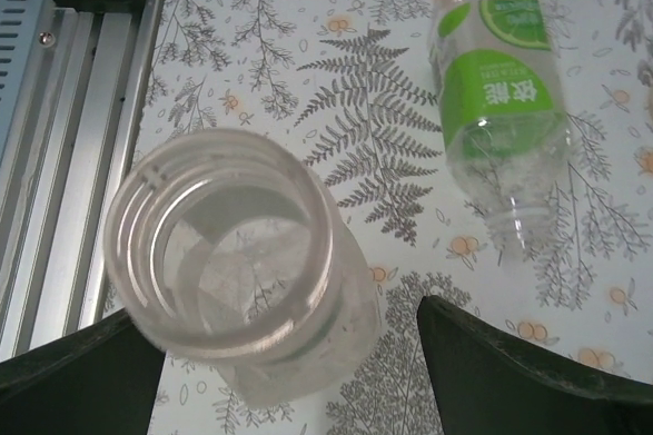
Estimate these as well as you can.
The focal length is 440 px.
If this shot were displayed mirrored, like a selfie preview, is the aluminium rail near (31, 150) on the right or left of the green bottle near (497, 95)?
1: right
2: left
1: right
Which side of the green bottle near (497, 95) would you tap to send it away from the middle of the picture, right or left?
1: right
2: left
2: left
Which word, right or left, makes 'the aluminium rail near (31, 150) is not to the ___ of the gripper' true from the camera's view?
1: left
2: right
2: right
